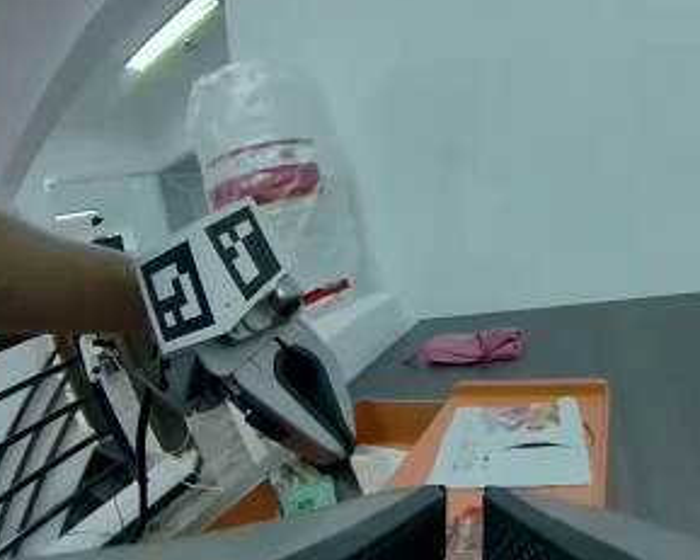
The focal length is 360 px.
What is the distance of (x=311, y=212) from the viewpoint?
0.605 meters

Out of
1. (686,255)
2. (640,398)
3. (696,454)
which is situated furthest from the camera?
(686,255)

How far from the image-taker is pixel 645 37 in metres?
0.432

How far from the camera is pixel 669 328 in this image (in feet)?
1.303

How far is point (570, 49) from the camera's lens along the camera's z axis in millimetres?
511

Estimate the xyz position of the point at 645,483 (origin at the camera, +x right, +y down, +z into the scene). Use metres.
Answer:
(0.217, 0.160, 0.194)

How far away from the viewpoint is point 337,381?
297 mm

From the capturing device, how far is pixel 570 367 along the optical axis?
0.407 meters

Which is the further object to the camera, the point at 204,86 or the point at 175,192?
the point at 175,192

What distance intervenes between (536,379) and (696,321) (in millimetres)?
287

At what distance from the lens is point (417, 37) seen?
2.151ft

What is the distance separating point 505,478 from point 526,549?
0.131m

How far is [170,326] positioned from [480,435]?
0.696ft

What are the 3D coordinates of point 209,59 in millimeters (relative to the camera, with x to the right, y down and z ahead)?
(-1208, -1740, 2850)

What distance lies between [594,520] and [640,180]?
0.658 meters

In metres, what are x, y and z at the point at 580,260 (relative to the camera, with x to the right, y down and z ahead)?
(0.419, -0.044, 0.589)

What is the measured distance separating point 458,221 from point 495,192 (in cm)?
9.3

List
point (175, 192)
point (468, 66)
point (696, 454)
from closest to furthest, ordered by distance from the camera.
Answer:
point (696, 454) → point (468, 66) → point (175, 192)

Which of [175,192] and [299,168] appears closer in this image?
[299,168]

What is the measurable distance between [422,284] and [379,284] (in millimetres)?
105

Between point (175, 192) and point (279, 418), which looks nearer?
point (279, 418)

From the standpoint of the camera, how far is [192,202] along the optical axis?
3809 mm

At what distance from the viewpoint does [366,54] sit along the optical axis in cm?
72.1
